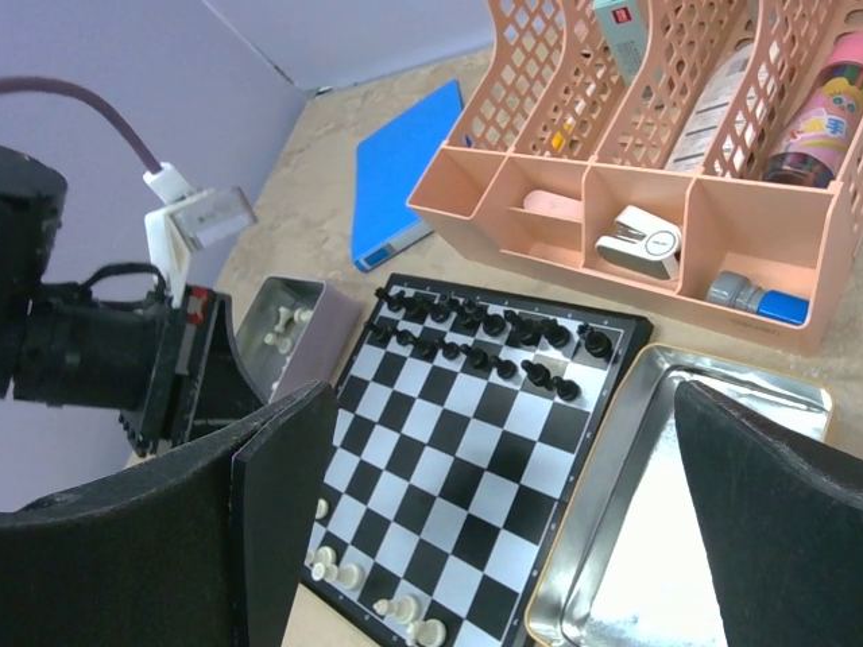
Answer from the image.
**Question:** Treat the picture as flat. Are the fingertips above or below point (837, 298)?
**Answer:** below

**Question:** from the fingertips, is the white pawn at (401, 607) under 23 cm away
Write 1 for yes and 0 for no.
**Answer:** 0

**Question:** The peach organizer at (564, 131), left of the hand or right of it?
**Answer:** right

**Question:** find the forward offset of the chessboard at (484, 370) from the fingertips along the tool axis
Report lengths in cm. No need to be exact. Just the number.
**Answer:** 19

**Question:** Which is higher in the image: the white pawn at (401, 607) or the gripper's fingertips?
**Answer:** the gripper's fingertips

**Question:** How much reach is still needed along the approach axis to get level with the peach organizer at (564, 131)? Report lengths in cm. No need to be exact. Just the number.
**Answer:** 39

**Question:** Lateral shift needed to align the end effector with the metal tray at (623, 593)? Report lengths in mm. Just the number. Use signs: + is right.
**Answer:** +71

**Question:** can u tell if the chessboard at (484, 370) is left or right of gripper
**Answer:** left

